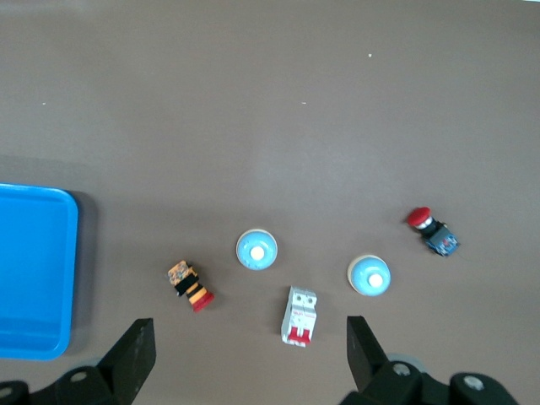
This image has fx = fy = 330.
What's the left-right separation from the fingertips to the white breaker? Measure in centimeters. Count left as positive. Answer: -5.4
how far ahead of the gripper tips is the white breaker along its axis
Measure in centimeters. Answer: 28.5
